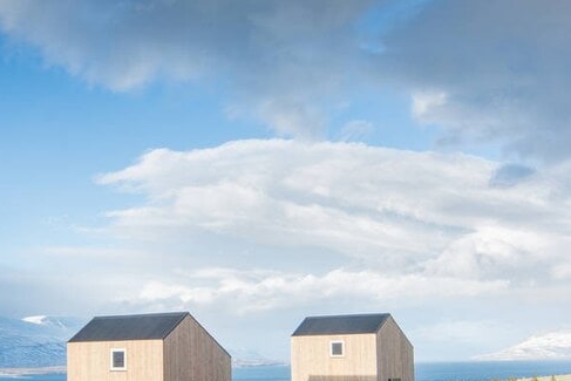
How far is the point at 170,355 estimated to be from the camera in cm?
3361

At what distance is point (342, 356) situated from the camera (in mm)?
47078

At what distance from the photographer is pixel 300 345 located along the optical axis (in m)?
48.4

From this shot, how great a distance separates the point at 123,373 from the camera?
3389cm

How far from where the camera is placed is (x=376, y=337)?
1824 inches

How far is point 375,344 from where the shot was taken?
46.2 meters

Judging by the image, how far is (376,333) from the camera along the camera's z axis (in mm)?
46381

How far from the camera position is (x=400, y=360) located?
49175 mm

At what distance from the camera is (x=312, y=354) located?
47.9 meters
